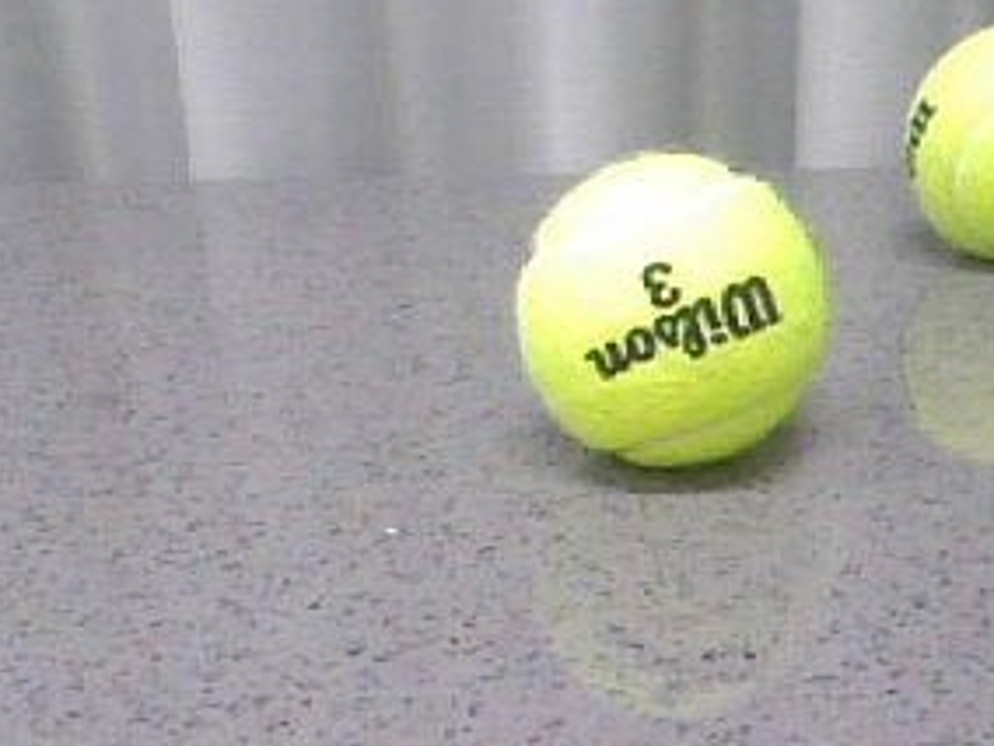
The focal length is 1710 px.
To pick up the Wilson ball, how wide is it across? 6.7 centimetres
